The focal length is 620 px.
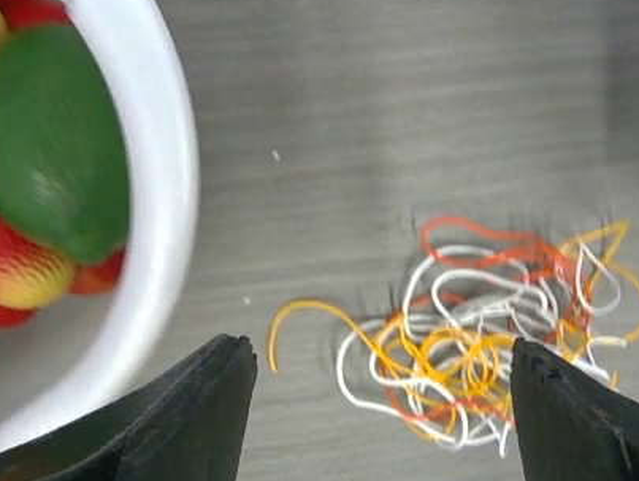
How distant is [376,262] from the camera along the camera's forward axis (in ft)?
1.03

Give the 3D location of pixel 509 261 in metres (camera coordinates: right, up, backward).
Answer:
(0.098, -0.010, -0.313)

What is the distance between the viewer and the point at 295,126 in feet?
1.00

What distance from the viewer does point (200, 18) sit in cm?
29.8

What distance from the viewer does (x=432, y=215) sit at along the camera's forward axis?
31.0cm

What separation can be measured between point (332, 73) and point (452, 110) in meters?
0.06

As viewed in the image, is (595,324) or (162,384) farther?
(595,324)

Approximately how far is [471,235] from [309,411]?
125 millimetres

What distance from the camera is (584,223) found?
1.016ft

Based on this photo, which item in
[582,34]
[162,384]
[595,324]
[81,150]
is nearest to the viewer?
[162,384]

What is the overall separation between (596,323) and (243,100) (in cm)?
21.4

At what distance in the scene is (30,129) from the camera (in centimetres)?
20.3

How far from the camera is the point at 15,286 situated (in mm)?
237

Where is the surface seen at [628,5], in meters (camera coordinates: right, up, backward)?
(0.151, 0.116, -0.294)

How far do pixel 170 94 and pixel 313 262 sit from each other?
16.5 cm

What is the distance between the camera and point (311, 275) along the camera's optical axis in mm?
315

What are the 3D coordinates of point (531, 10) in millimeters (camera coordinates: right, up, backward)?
(102, 111, -295)

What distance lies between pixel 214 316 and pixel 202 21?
14.0 cm

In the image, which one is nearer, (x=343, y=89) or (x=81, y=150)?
(x=81, y=150)

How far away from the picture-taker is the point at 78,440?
8.6cm

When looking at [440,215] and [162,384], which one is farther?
[440,215]

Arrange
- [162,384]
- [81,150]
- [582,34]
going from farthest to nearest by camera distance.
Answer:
[582,34] → [81,150] → [162,384]

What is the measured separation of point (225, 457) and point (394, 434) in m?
0.22
